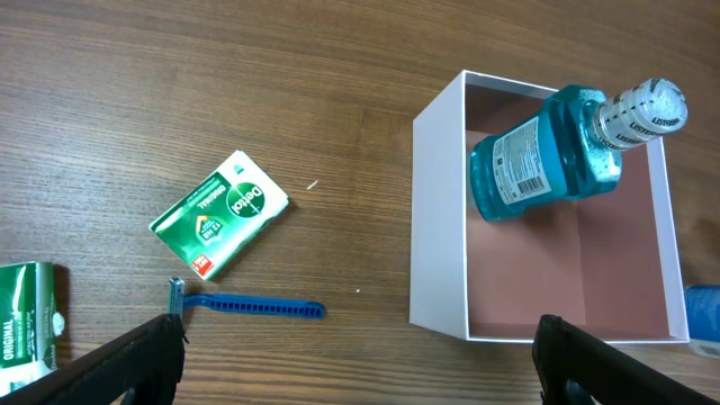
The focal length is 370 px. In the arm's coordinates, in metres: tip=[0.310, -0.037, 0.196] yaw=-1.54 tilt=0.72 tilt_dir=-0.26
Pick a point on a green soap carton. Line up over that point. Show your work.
Green soap carton: pixel (206, 228)
Where the gripper would land: (294, 301)
Offset right in the picture ≈ -0.067 m
Offset up in the picture ≈ 0.052 m
Picture right, in the arm's axes = (cos(yaw), sin(yaw)) = (cos(-1.54), sin(-1.54)) = (0.031, -1.000)
Picture up, in the arm's axes = (-sin(yaw), cos(yaw)) = (1.000, 0.031)
Move = offset right * picture right + offset up * picture up = -0.067 * (0.031, -1.000) + 0.052 * (1.000, 0.031) = (0.050, 0.069) m
New position = tip + move = (0.310, -0.037) + (0.050, 0.069) = (0.360, 0.032) m
Length of the move = sqrt(0.050^2 + 0.069^2) = 0.085 m
Lined up before the move (within 0.02 m)? 0.085 >= 0.02, so no
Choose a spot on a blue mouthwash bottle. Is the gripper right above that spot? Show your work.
Blue mouthwash bottle: pixel (554, 161)
Where the gripper would land: (294, 301)
Offset right in the picture ≈ 0.165 m
Offset up in the picture ≈ 0.098 m
Picture right, in the arm's axes = (cos(yaw), sin(yaw)) = (cos(-1.54), sin(-1.54)) = (0.031, -1.000)
Picture up, in the arm's axes = (-sin(yaw), cos(yaw)) = (1.000, 0.031)
Move = offset right * picture right + offset up * picture up = 0.165 * (0.031, -1.000) + 0.098 * (1.000, 0.031) = (0.103, -0.162) m
New position = tip + move = (0.310, -0.037) + (0.103, -0.162) = (0.413, -0.199) m
Length of the move = sqrt(0.103^2 + (-0.162)^2) = 0.192 m
Lined up (within 0.02 m)? 0.192 >= 0.02, so no
